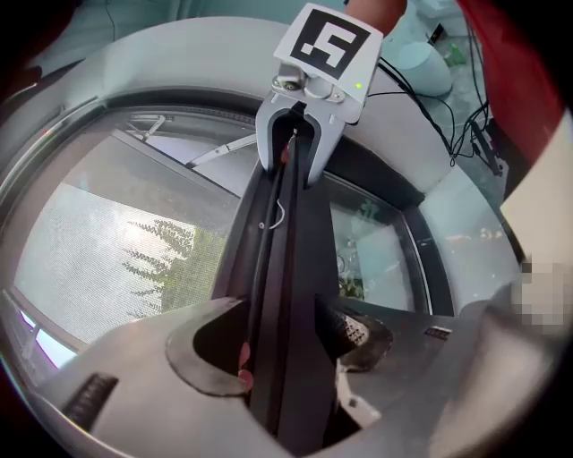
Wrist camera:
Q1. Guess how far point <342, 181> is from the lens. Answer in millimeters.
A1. 480 millimeters.

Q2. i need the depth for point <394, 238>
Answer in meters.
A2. Estimated at 0.544 meters.

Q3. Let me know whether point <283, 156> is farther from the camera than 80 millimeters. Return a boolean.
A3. True

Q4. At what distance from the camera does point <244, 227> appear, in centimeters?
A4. Point <244, 227> sits about 12.0 centimeters away.

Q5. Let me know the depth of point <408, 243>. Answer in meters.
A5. I'd estimate 0.474 meters.

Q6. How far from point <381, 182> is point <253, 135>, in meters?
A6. My estimate is 0.497 meters.

